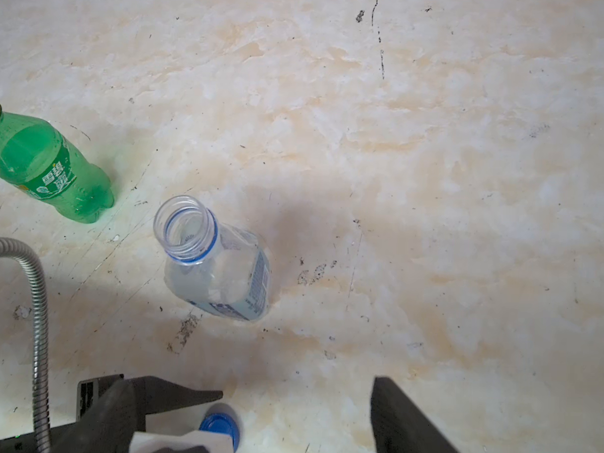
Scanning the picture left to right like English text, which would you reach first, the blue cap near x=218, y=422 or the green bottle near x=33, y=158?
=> The green bottle
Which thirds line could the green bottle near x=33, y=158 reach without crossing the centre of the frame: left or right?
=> Left
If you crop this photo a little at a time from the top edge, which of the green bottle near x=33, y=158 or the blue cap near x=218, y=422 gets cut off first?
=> The green bottle
